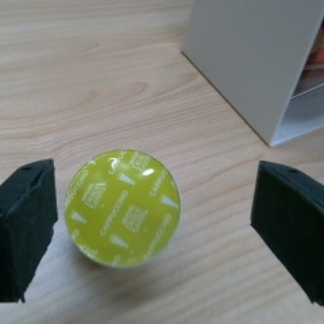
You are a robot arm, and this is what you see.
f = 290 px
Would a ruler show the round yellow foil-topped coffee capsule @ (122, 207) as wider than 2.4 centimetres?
yes
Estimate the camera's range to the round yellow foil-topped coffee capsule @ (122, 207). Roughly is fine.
12 centimetres
